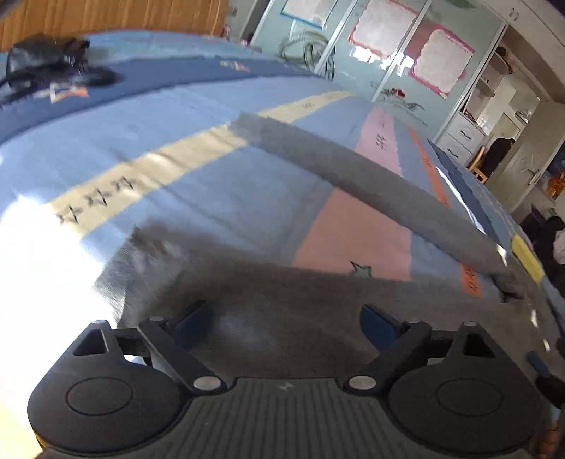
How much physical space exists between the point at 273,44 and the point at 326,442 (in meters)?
2.762

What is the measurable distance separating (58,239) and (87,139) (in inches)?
6.73

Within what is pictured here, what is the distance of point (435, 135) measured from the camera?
202.9 cm

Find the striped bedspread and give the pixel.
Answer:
[176, 197]

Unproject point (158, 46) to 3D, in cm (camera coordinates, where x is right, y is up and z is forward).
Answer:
(-47.3, 73.7, 69.2)

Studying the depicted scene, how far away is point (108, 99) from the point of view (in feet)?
1.068

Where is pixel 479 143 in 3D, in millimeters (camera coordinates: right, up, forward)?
(1825, 954, 1855)

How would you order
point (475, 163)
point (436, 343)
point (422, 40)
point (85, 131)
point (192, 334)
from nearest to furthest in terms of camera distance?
point (436, 343), point (192, 334), point (85, 131), point (422, 40), point (475, 163)

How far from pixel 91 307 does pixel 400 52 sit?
8.801 feet

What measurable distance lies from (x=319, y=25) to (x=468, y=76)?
1.473 m

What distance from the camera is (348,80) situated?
6.883 ft

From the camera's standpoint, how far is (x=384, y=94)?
6.685 feet

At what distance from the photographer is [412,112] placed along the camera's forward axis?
2.014 meters

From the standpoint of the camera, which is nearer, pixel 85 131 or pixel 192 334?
pixel 192 334

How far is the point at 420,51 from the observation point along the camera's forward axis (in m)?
1.672

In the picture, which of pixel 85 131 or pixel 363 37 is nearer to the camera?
pixel 85 131

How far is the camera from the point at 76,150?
0.222 m

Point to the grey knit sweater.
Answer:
(282,317)

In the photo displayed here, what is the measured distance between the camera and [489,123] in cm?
171.1
